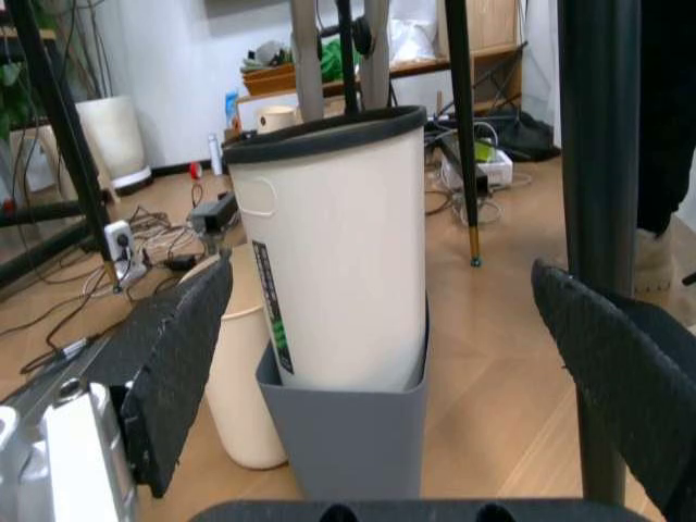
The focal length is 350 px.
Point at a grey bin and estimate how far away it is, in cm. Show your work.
Pixel: (348, 434)
Edge pixels: (271, 415), (424, 411)
Size in the image = √((424 - 271)² + (415 - 411)²) = 153 px
Real size ≈ 17.6 cm
Distance = focal length × real size / size in the image = 350 × 17.6 / 153 = 40.3 cm
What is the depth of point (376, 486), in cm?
41.7
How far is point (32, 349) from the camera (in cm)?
103.6
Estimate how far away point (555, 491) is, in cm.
51.6
